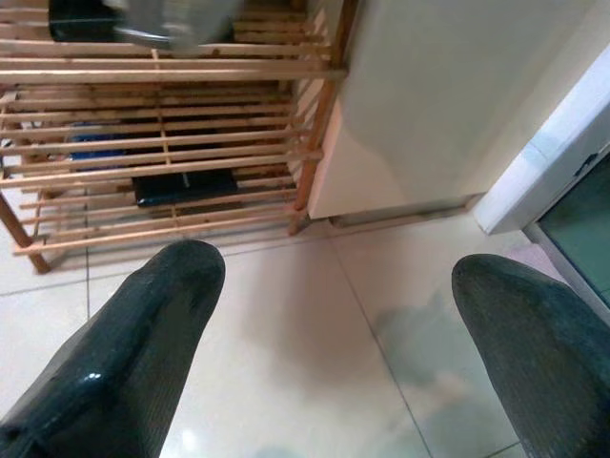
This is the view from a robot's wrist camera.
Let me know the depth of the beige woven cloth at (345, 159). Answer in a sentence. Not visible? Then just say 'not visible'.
not visible
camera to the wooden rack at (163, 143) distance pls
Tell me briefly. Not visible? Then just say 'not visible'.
Roughly 71.4 centimetres.
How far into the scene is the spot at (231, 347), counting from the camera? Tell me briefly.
Roughly 76.5 centimetres.
